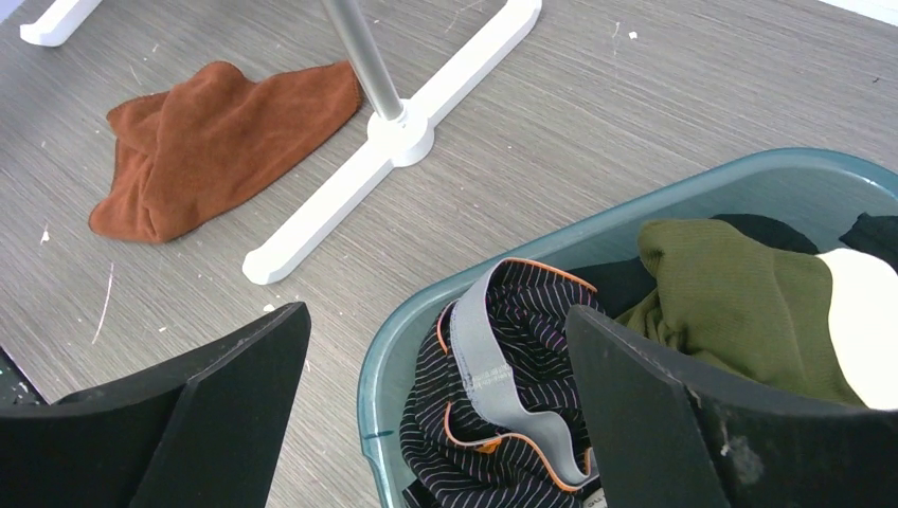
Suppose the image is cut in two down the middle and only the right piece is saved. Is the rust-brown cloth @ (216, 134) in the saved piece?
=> no
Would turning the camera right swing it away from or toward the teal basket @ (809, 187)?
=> toward
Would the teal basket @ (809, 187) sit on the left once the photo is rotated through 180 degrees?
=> yes
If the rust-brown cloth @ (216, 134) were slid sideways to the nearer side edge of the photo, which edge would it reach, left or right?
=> left
